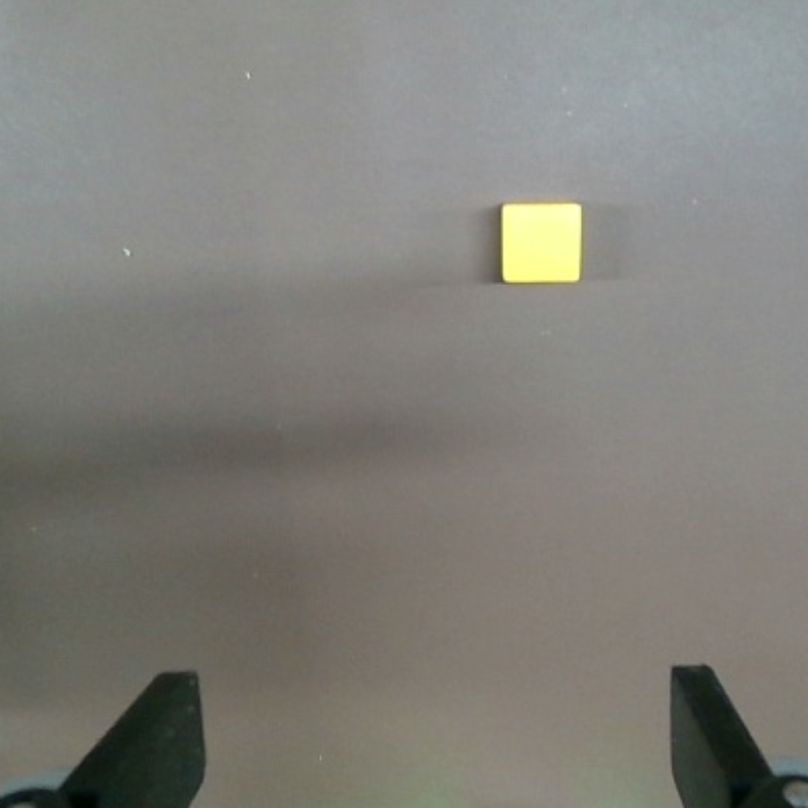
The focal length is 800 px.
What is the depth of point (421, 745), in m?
0.675
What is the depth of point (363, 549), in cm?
62.5
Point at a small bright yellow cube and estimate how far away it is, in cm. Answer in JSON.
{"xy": [541, 231], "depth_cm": 52.4}
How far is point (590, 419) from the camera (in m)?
0.591
